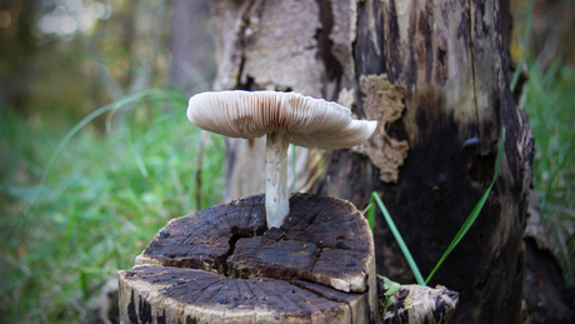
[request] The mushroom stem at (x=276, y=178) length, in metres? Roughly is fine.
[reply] 0.05 metres
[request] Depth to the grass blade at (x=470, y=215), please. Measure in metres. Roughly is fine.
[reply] 0.21 metres
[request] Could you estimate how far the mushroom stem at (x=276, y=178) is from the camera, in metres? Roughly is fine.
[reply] 0.19 metres
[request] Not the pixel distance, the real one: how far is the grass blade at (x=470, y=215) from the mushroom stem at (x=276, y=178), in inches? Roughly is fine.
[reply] 4 inches
